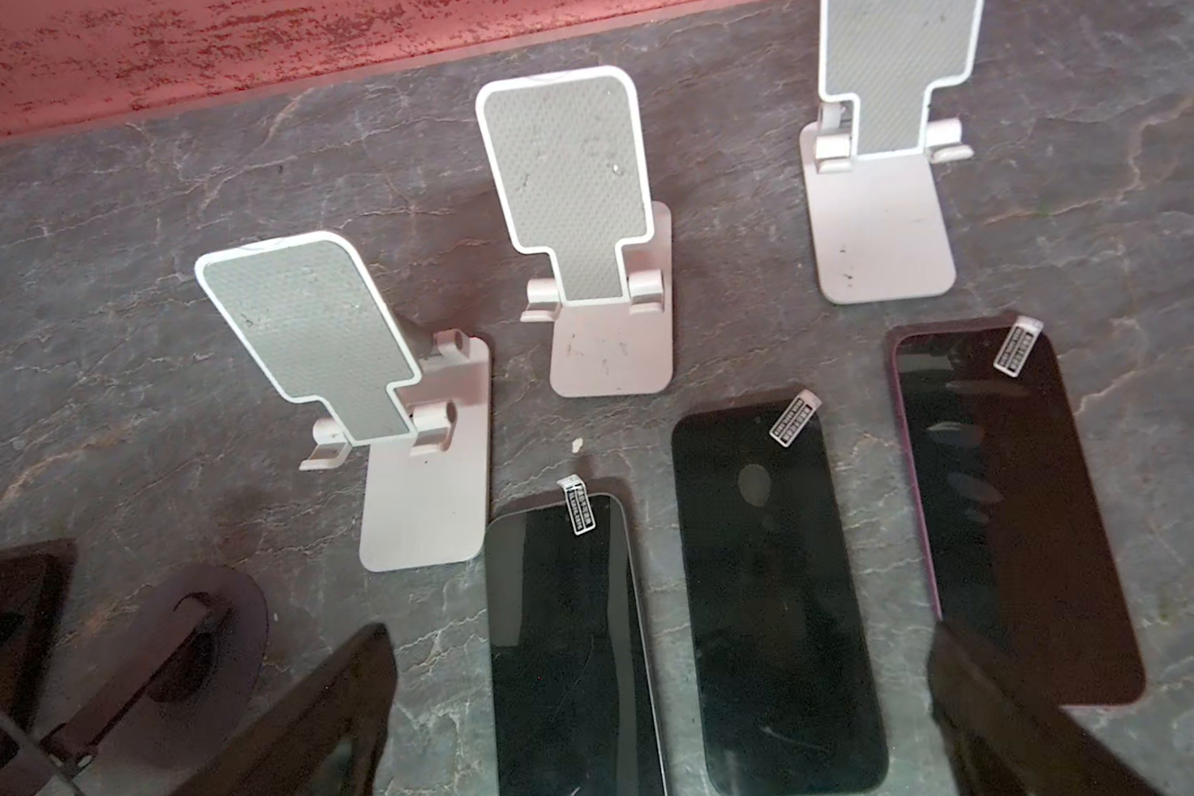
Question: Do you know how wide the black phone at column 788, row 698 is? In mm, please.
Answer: 71 millimetres.

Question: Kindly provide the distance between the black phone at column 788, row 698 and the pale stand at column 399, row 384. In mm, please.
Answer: 203 millimetres.

